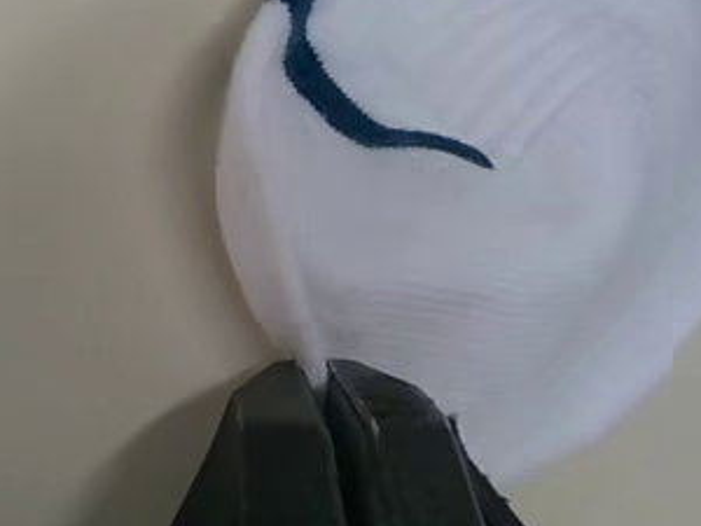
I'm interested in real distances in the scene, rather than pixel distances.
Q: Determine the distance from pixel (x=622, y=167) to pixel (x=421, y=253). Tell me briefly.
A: About 4.2 cm, straight-line.
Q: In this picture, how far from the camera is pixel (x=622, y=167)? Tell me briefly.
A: Estimated at 13.5 cm.
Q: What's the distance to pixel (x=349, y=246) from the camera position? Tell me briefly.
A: Estimated at 10.4 cm.
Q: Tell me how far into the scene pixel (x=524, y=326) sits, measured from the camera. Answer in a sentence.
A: The depth is 11.5 cm.
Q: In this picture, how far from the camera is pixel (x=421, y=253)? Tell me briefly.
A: 10.8 cm or so.
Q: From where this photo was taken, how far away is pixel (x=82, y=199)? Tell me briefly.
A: Depth: 10.7 cm.
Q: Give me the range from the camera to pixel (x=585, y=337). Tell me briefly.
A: 12.3 cm or so.
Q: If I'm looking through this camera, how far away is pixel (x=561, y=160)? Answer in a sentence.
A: It's about 12.7 cm away.
